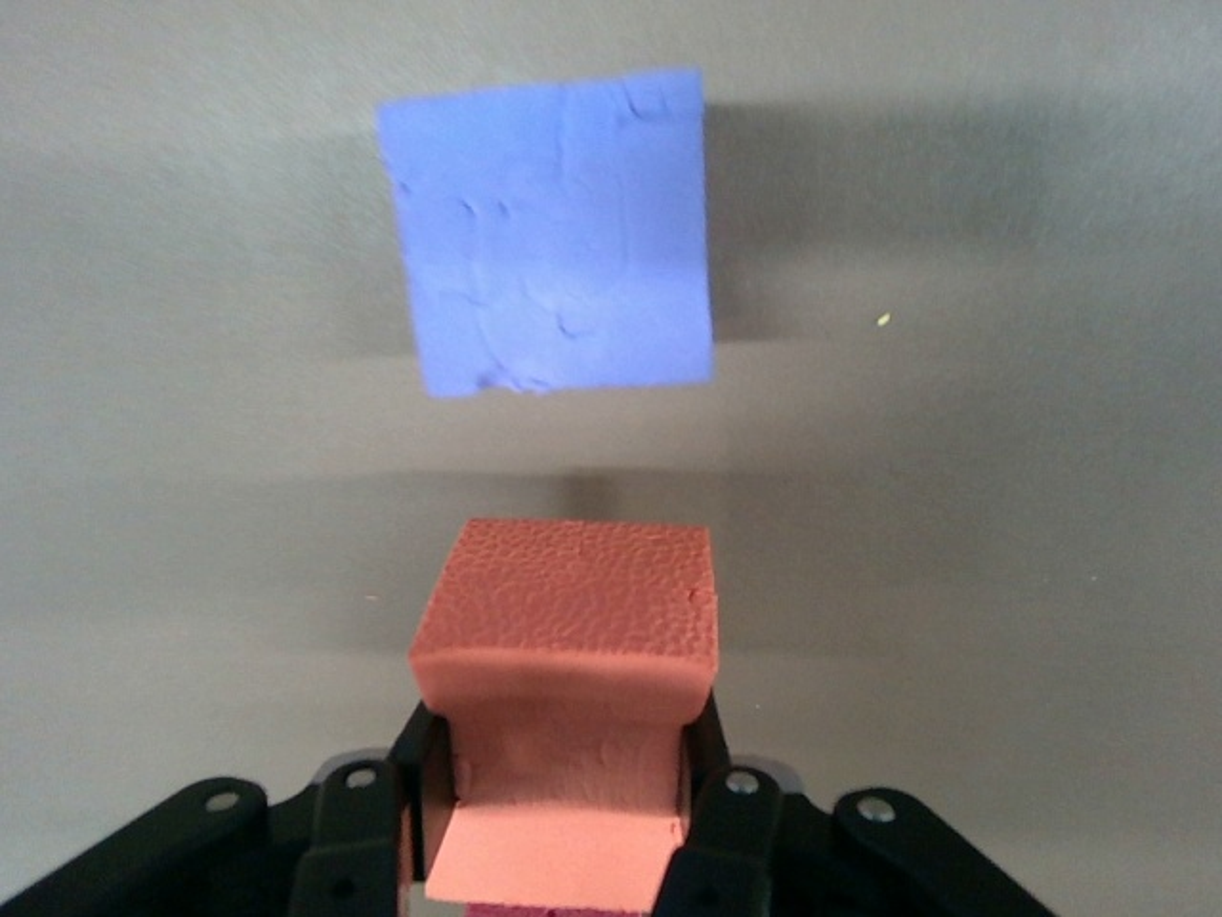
1. will need to grip the purple-blue cube, how wide is it
(in inches) Just the number.
2.4
2. Please report the distance between the lens and the purple-blue cube. (in inches) Just the number.
5.6
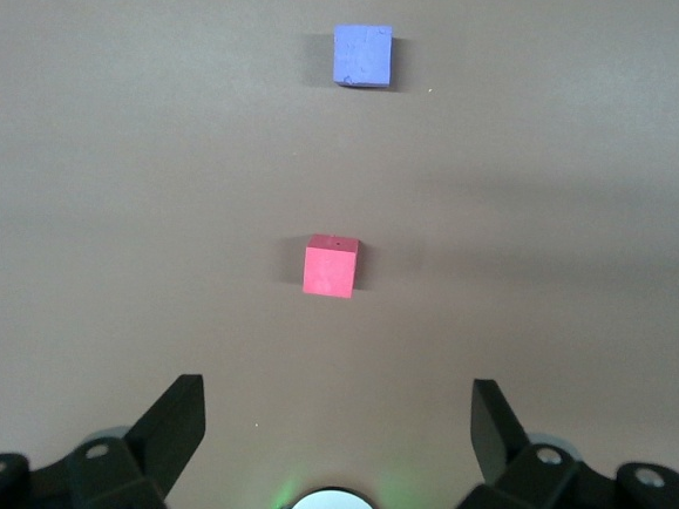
3. will need to grip the pink cube near [331, 256], how wide is it
(in inches) Just the number.
2.3
4. Please report the distance between the lens and the purple-blue cube near [361, 46]. (in inches) Just the number.
19.0
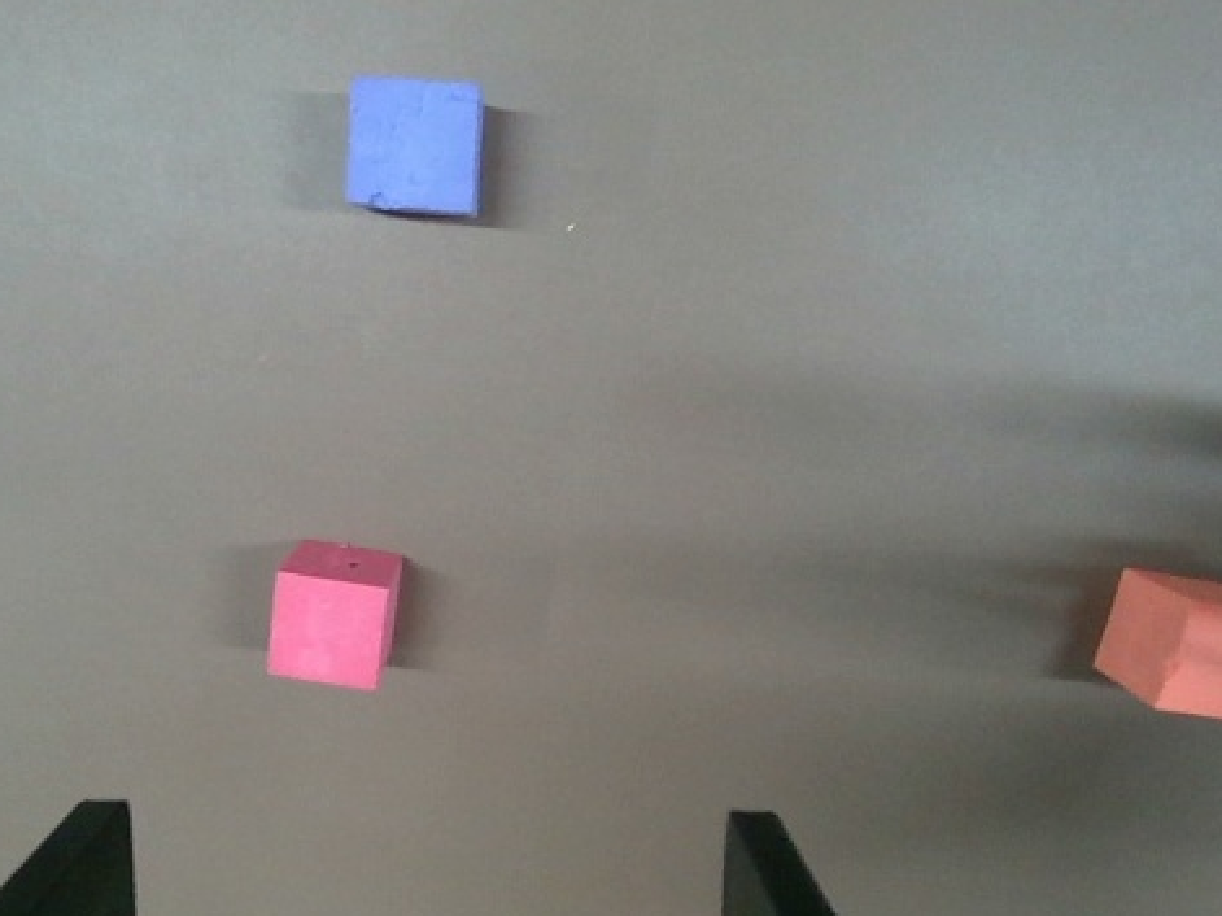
5. Please report the distance between the lens and the pink cube near [338, 590]. (in inches) Just the number.
20.8
